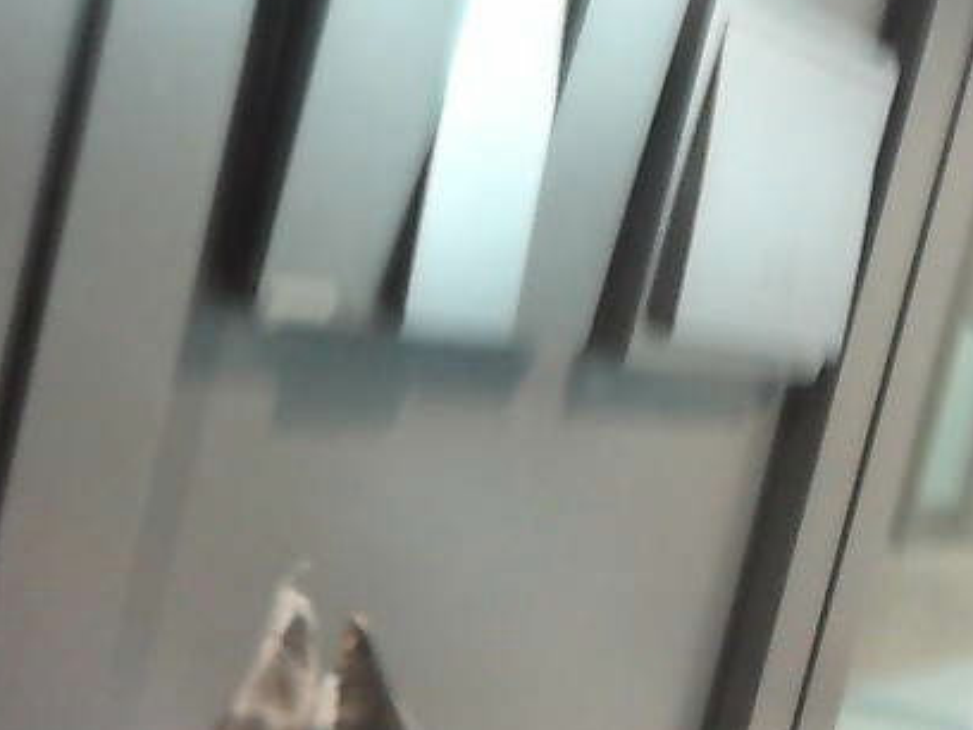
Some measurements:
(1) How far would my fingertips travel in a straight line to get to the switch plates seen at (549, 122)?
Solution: Something like 5.2 in.
